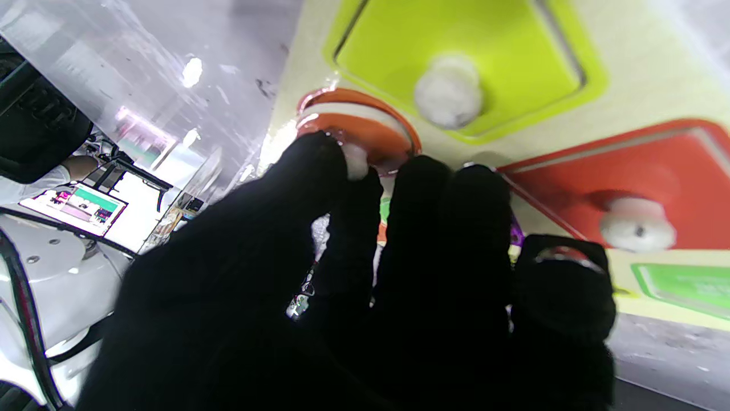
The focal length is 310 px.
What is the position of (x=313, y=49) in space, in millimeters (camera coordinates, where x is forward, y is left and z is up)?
(81, 14, 39)

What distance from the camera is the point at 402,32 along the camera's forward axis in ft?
0.209

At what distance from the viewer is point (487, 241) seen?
0.277 feet

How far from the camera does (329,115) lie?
97mm

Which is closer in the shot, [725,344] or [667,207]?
[667,207]

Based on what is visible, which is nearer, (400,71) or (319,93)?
(400,71)

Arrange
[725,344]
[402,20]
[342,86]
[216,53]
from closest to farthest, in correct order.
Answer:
1. [402,20]
2. [342,86]
3. [216,53]
4. [725,344]

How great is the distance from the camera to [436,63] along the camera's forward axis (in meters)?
0.067

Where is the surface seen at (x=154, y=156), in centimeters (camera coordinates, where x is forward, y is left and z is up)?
(35.5, 24.5, 5.2)

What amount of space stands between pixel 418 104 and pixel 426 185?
0.118 ft

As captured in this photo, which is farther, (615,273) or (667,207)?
(615,273)

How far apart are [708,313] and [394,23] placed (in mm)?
151

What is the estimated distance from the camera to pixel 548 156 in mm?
77

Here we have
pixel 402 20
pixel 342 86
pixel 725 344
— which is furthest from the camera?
pixel 725 344

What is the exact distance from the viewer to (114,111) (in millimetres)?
260

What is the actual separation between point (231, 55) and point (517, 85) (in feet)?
0.305

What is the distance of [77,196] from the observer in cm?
197.0

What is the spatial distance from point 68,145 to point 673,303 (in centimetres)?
157.8

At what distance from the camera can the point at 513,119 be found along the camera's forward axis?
0.233 feet

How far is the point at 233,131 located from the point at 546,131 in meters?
0.155

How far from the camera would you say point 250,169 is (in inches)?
8.99

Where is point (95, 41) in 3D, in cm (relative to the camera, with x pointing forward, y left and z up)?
(14.9, 13.3, 7.8)

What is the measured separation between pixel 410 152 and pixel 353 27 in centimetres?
4.3
